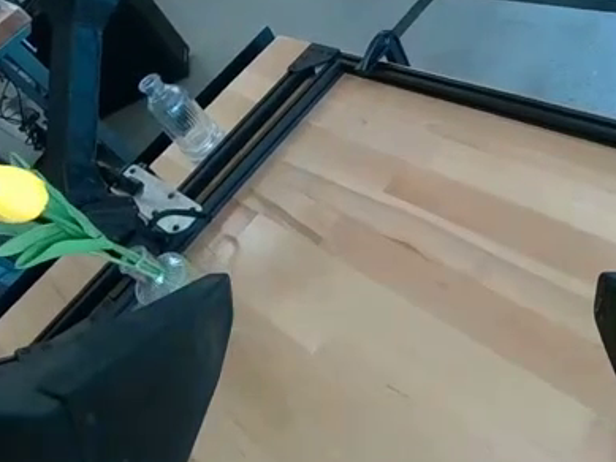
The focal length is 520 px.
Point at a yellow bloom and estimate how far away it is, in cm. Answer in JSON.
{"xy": [8, 190], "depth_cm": 39.0}
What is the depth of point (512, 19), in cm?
201.0
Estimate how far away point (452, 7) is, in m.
2.20
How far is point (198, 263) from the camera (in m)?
0.64
